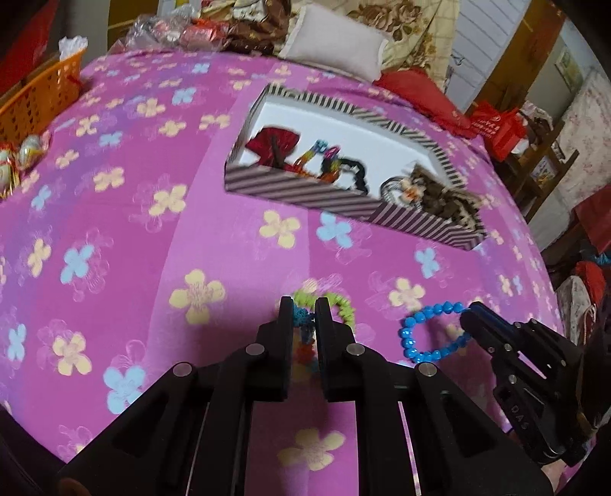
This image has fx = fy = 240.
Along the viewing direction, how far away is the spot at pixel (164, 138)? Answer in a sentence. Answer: From where the picture was taken, the spot at pixel (164, 138) is about 23.1 cm away.
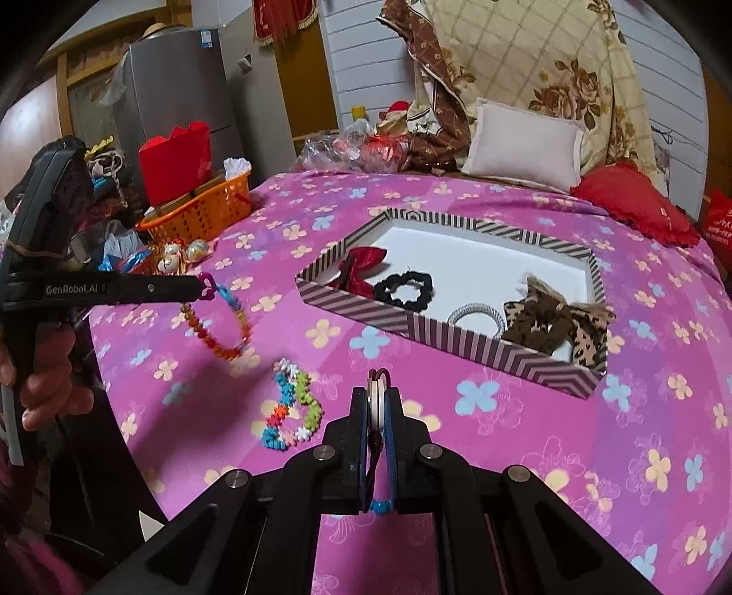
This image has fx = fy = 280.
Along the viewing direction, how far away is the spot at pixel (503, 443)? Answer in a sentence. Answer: From where the picture was taken, the spot at pixel (503, 443) is about 18.0 cm away.
